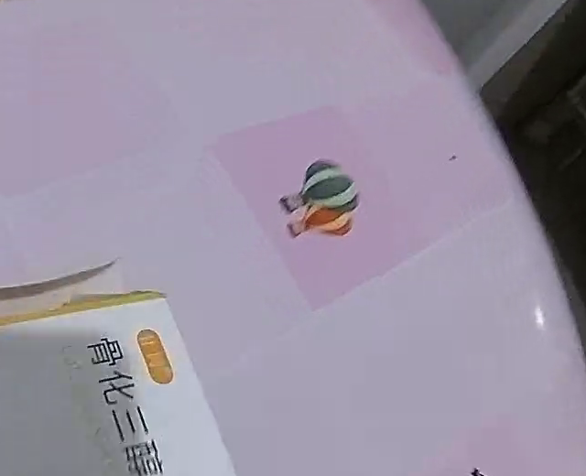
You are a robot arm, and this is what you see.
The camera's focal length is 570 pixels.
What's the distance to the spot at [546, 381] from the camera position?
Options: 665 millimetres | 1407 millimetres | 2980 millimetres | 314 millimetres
314 millimetres
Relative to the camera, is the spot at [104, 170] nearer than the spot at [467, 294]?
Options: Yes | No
Yes
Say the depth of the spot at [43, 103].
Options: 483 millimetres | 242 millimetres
242 millimetres
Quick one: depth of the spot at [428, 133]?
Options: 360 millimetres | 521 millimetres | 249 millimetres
360 millimetres
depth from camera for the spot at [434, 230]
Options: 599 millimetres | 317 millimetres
317 millimetres
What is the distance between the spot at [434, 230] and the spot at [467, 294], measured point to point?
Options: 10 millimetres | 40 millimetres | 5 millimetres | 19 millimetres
40 millimetres
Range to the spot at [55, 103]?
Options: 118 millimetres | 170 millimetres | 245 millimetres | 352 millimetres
245 millimetres
